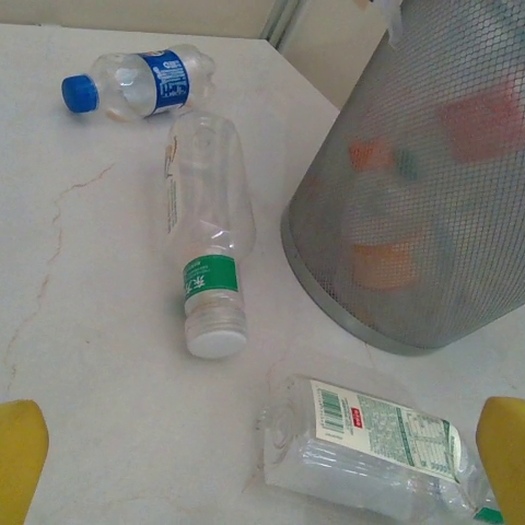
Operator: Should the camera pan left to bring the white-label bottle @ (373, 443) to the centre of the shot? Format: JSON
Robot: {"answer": "no"}
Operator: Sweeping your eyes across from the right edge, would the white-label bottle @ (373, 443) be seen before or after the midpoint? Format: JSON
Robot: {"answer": "before"}
